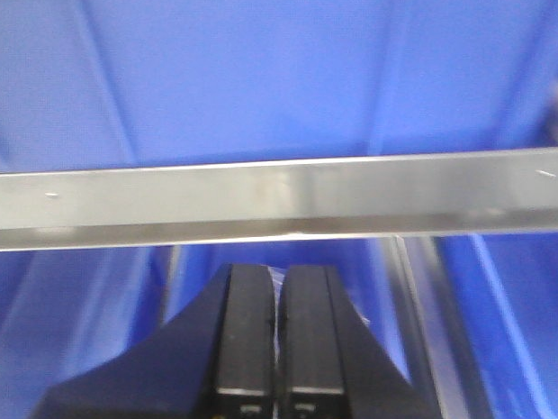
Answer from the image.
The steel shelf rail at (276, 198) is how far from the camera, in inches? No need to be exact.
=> Estimated at 14 inches.
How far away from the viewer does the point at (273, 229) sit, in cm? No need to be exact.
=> Somewhere near 39 centimeters.
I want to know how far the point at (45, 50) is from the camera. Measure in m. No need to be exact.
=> The point at (45, 50) sits about 0.26 meters away.
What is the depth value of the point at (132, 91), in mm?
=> The point at (132, 91) sits about 288 millimeters away.
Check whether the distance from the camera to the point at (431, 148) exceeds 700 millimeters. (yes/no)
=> No.
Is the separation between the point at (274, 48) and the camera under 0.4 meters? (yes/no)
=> Yes.
